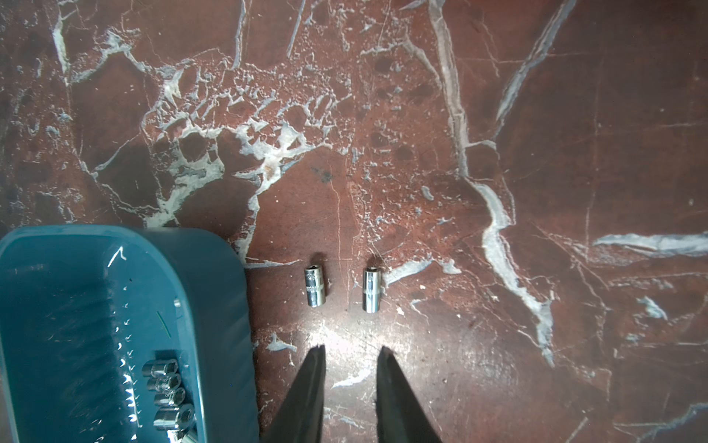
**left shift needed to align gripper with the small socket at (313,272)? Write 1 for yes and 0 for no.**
1

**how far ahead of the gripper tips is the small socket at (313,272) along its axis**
74 millimeters

